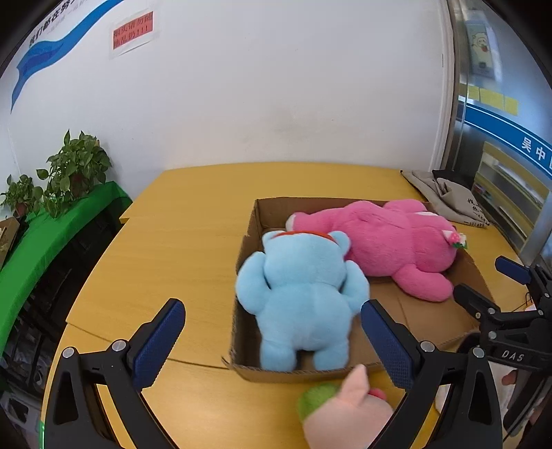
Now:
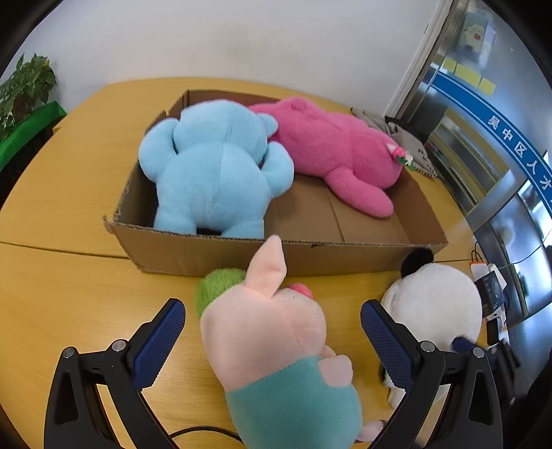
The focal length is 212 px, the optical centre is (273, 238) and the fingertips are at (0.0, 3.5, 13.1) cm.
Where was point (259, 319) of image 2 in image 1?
[351, 422]
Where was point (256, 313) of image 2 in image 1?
[347, 417]
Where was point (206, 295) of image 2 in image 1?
[310, 406]
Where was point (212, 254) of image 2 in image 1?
[312, 377]
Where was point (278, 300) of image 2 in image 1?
[362, 406]
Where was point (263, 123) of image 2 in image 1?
[339, 248]
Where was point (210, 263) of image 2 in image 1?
[309, 379]
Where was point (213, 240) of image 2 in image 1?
[316, 373]
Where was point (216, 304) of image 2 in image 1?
[318, 412]
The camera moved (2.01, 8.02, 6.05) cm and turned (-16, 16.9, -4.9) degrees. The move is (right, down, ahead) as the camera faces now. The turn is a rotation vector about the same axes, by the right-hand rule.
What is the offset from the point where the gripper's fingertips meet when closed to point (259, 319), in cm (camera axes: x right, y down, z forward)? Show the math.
Match in image 1: (351, 422)
Lens distortion: too large to triangulate
Depth ~ 13.2 cm
Right of the camera ~ -0.9 cm
Down from the camera ~ 5.4 cm
From the fingertips = (right, down, depth) - fingertips = (-0.9, 5.4, 13.2) - (0.0, 3.5, 13.1) = (-0.9, 1.9, 0.1) cm
Is that point where the fingertips would close? no
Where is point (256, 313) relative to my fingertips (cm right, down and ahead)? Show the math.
Match in image 1: (347, 417)
Lens distortion: too large to triangulate
Depth ~ 13.6 cm
Right of the camera ~ -1.2 cm
Down from the camera ~ 5.0 cm
From the fingertips = (right, down, depth) - fingertips = (-1.2, 5.0, 13.6) - (0.0, 3.5, 13.1) = (-1.2, 1.5, 0.5) cm
Is that point where the fingertips would close? maybe
